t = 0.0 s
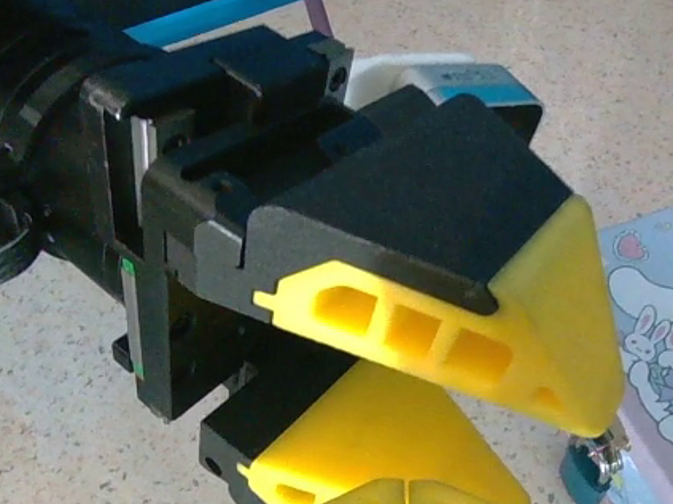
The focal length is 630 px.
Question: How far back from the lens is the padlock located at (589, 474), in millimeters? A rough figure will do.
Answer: Around 260 millimeters

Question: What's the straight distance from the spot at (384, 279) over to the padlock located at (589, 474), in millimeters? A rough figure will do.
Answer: Around 218 millimeters

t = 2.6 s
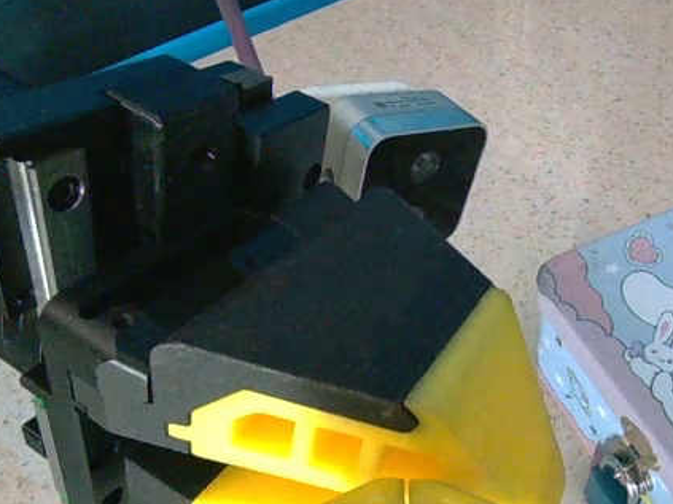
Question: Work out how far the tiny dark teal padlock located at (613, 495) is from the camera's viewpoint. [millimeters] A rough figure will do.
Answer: Around 241 millimeters

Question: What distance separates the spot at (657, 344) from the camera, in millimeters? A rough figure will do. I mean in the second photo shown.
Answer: Around 230 millimeters

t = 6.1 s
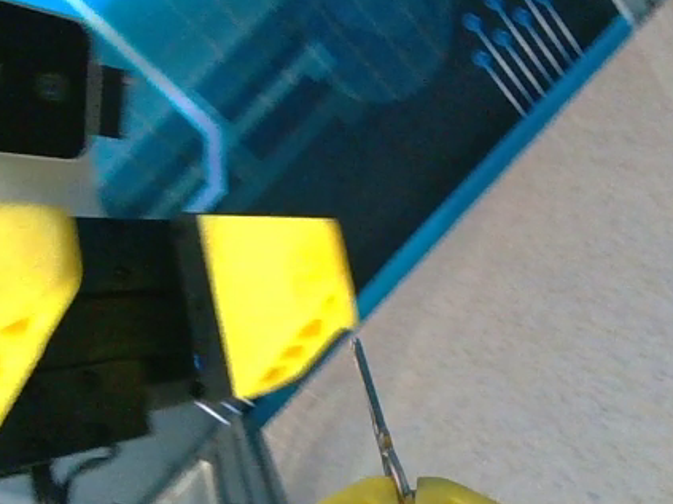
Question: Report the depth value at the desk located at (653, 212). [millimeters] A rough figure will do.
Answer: Around 482 millimeters

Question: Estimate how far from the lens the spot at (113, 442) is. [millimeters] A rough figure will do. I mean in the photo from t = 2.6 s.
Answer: Around 121 millimeters

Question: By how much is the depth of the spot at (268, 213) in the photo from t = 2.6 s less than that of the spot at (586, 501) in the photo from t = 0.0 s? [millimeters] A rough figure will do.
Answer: 137 millimeters

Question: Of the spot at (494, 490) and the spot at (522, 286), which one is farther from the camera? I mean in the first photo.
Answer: The spot at (494, 490)

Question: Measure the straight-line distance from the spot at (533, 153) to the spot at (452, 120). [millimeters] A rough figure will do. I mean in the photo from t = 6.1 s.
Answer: Around 123 millimeters

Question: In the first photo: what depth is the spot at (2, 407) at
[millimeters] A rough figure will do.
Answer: Around 365 millimeters

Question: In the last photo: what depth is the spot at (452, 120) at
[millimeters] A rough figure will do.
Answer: Around 774 millimeters

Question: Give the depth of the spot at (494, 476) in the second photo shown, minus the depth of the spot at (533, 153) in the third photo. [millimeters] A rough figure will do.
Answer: -603 millimeters

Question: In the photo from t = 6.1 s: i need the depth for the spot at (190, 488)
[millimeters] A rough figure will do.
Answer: Around 731 millimeters

